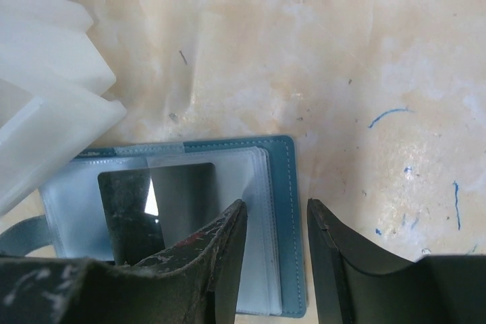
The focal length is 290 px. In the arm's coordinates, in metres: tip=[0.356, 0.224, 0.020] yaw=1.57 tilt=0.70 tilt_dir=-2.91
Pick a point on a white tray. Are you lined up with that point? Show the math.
White tray: at (46, 128)
Going straight down, the gripper lands at: (279, 201)
Offset right in the picture ≈ -0.096 m
Offset up in the picture ≈ 0.039 m
Picture right, in the arm's axes = (cos(yaw), sin(yaw)) = (cos(1.57), sin(1.57)) = (0.001, 1.000)
Picture up, in the arm's axes = (-sin(yaw), cos(yaw)) = (-1.000, 0.001)
Move = offset right × picture right + offset up × picture up = -0.096 × (0.001, 1.000) + 0.039 × (-1.000, 0.001) = (-0.039, -0.096) m
New position = tip + move = (0.356, 0.224) + (-0.039, -0.096) = (0.317, 0.128) m
Length of the move = √((-0.039)² + (-0.096)²) = 0.104 m
Lined up (within 0.02 m)? 0.104 ≥ 0.02, so no
